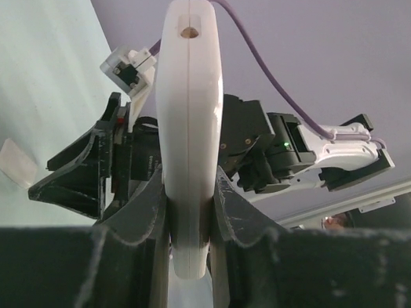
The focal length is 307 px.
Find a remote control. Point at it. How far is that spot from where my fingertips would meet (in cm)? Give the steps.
Where the fingertips would meet: pixel (191, 158), depth ≈ 14.9 cm
Remote control: pixel (190, 112), depth ≈ 7.9 cm
Forward = object depth − fingertip depth = 7.9 − 14.9 = -7.0 cm
Right of the fingertips ≈ 0.0 cm
Down from the fingertips ≈ -2.0 cm
Distance = √(forward² + right² + down²) = √((-7.0)² + 0.0² + (-2.0)²) = 7.3 cm
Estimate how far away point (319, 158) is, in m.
0.378
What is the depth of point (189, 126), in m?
0.081
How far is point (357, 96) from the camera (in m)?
0.805
